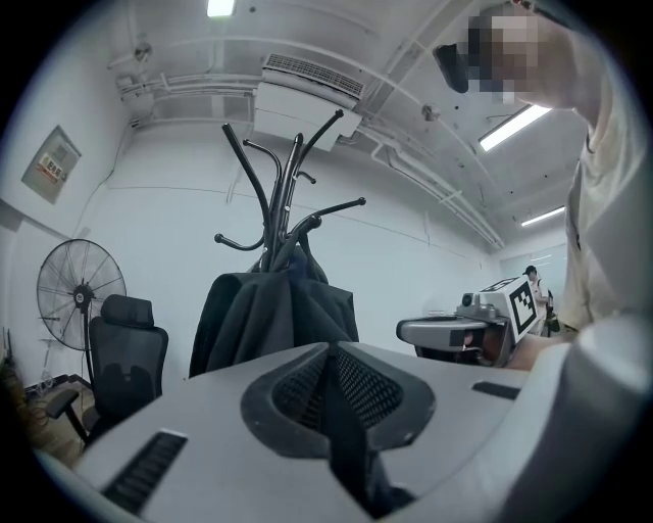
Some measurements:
Point (399, 208) — depth?
A: 194 cm B: 391 cm C: 96 cm
A

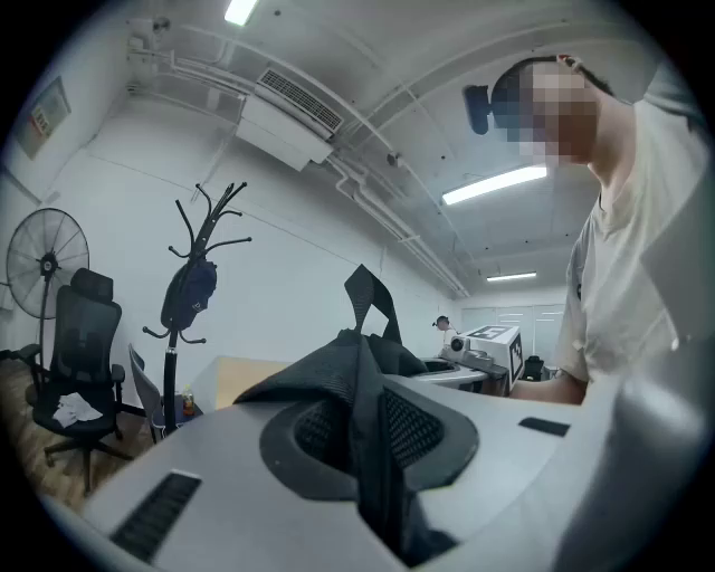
Point (292, 239) — depth?
A: 177 cm B: 101 cm
A

